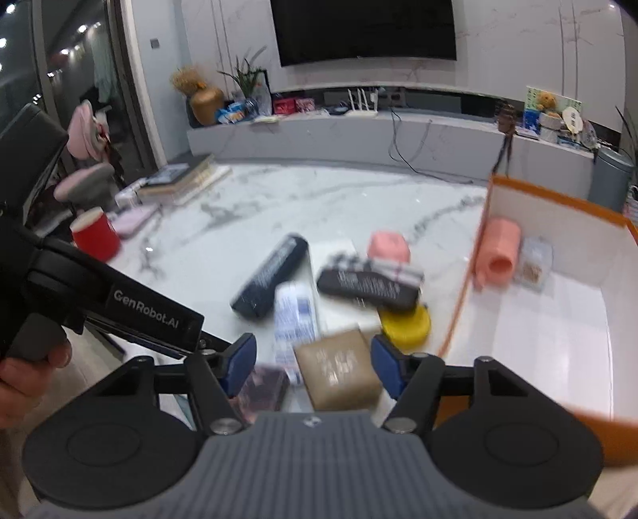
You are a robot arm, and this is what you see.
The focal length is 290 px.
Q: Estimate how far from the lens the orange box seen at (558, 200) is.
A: 27.3 centimeters or so.
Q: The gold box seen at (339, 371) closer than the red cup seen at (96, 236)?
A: Yes.
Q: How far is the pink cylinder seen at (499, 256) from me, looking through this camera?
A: Depth: 29.5 centimeters.
